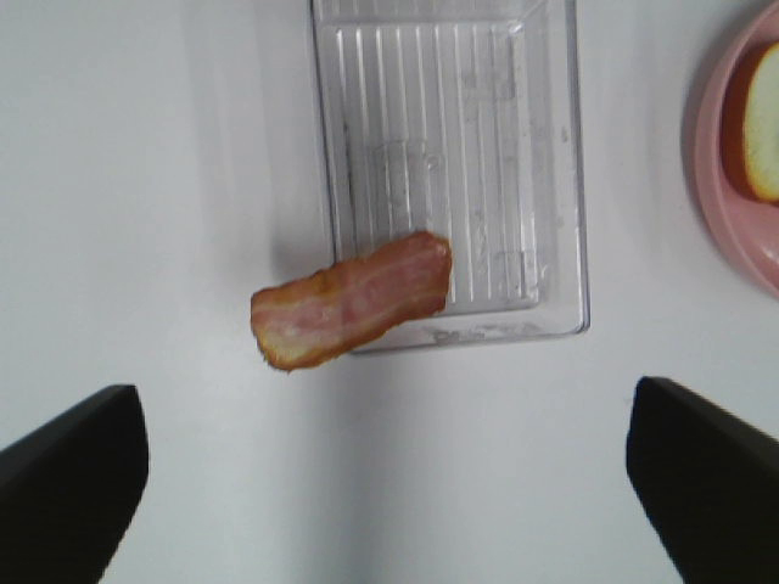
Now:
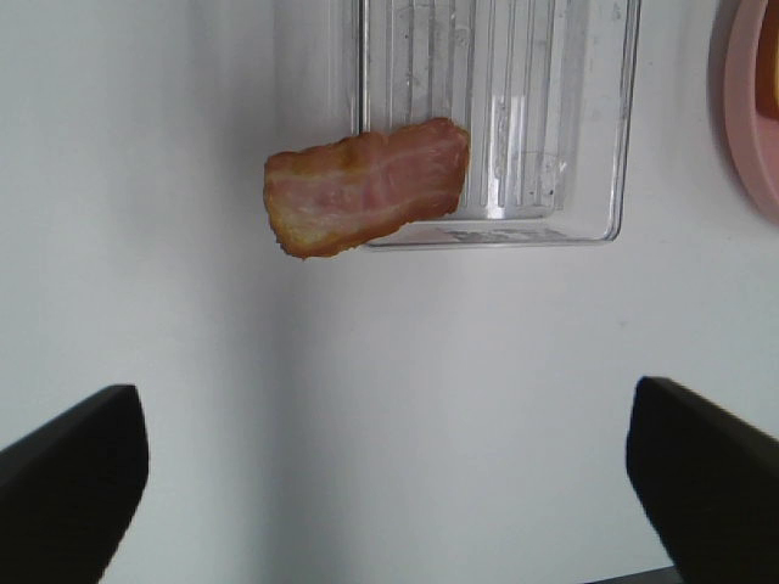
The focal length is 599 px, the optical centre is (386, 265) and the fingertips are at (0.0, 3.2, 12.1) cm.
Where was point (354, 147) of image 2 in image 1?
[329, 276]
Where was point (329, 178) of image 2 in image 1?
[307, 303]
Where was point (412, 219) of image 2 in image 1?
[399, 321]
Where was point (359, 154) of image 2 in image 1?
[334, 280]
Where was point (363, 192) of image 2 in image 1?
[341, 310]
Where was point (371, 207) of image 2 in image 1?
[352, 320]
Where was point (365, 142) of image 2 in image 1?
[340, 269]
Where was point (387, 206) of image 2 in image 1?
[370, 315]
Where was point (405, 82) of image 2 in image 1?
[387, 205]
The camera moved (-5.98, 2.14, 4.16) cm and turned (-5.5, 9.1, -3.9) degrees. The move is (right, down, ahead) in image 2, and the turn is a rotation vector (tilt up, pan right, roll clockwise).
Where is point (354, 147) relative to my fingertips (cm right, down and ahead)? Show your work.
Same point in image 1: (329, 276)
Lens distortion: small
With the camera's turn undone = (329, 276) rotated by (5.5, -9.1, 3.9) degrees = (232, 210)
Disparity in x = 232 - 354 = -122 px
Pixels from centre = 232 - 386 = -154 px
Depth = (focal length * move right - pixels from centre * move ahead) / disparity = (599 * (-5.98) - (-154) * 4.16) / (-122) = (-3582.02 - (-640.64)) / (-122) = -2941.38 / (-122) = 24.1 cm
Right of the camera = (x - centre x) * depth / focal length = (354 - 386) * 24.1 / 599 = -1.3 cm
Down from the camera = (y - centre y) * depth / focal length = (147 - 265) * 24.1 / 599 = -4.7 cm
From the fingertips = (right, down, depth) - fingertips = (-1.3, -4.7, 24.1) - (0.0, 3.2, 12.1) = (-1.3, -7.9, 12.0) cm
Between the fingers? no
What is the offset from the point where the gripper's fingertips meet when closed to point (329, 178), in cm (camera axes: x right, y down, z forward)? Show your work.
Same point in image 1: (307, 303)
Lens distortion: small
With the camera's turn undone = (307, 303) rotated by (5.5, -9.1, 3.9) degrees = (207, 237)
Disparity in x = 207 - 329 = -122 px
Pixels from centre = 207 - 386 = -179 px
Depth = (focal length * move right - pixels from centre * move ahead) / disparity = (599 * (-5.98) - (-179) * 4.16) / (-122) = (-3582.02 - (-744.64)) / (-122) = -2837.38 / (-122) = 23.3 cm
Right of the camera = (x - centre x) * depth / focal length = (329 - 386) * 23.3 / 599 = -2.2 cm
Down from the camera = (y - centre y) * depth / focal length = (178 - 265) * 23.3 / 599 = -3.4 cm
From the fingertips = (right, down, depth) - fingertips = (-2.2, -3.4, 23.3) - (0.0, 3.2, 12.1) = (-2.2, -6.6, 11.2) cm
Between the fingers? no
